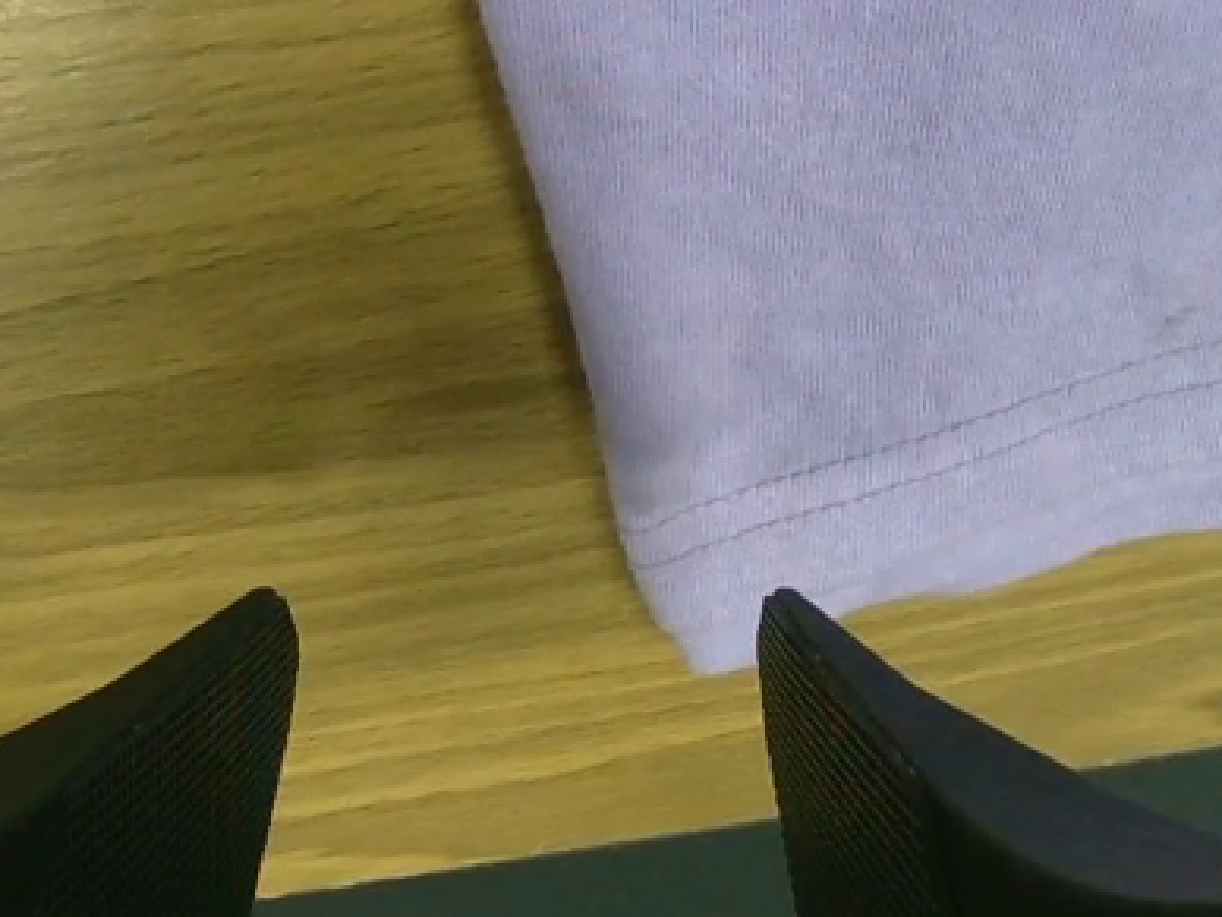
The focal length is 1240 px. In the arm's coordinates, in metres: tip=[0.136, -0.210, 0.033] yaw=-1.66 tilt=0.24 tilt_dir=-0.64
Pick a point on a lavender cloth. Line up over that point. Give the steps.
Lavender cloth: at (1040, 86)
Where the gripper would land: (504, 479)
Gap right in the picture ≈ 0.063 m
Gap up in the picture ≈ 0.052 m
Picture right, in the arm's axes = (cos(yaw), sin(yaw)) = (cos(-1.66), sin(-1.66)) = (-0.089, -0.996)
Picture up, in the arm's axes = (-sin(yaw), cos(yaw)) = (0.996, -0.089)
Move = gap right × picture right + gap up × picture up = 0.063 × (-0.089, -0.996) + 0.052 × (0.996, -0.089) = (0.046, -0.067) m
Goal = tip + move = (0.136, -0.210) + (0.046, -0.067) = (0.182, -0.277) m
Distance to move = √(0.046² + (-0.067)²) = 0.081 m
Lined up already (within 0.02 m)? 0.081 ≥ 0.02, so no
